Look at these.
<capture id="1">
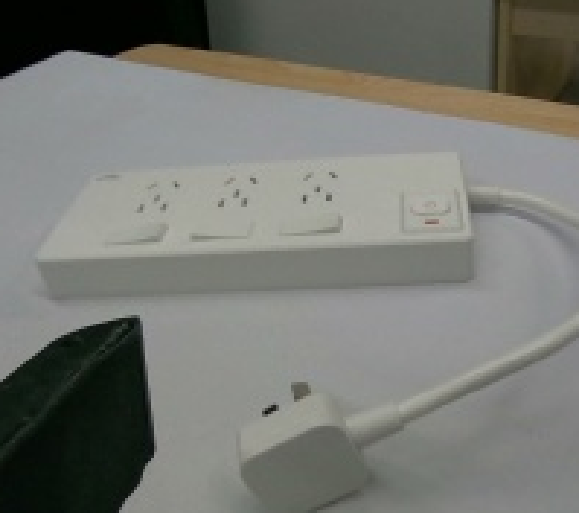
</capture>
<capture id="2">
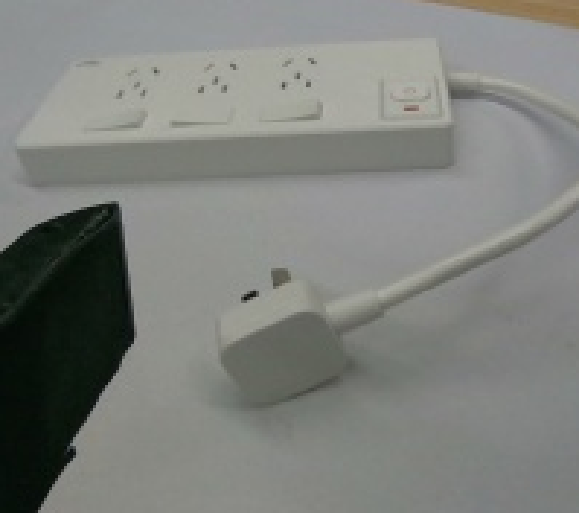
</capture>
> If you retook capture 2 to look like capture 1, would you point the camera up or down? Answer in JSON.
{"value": "up"}
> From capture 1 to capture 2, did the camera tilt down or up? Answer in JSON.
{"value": "down"}
